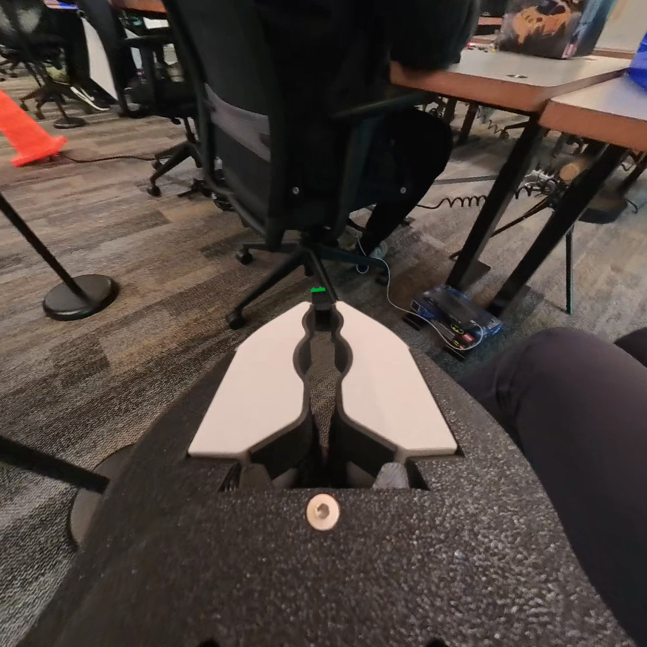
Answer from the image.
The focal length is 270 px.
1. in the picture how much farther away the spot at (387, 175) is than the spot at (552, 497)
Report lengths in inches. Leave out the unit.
17.1
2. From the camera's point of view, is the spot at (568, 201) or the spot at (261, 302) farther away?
spot at (261, 302)
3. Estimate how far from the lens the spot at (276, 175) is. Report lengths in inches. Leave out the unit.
21.9
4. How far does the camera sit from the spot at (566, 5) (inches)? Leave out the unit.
25.6
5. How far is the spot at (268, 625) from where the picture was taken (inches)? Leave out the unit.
1.5
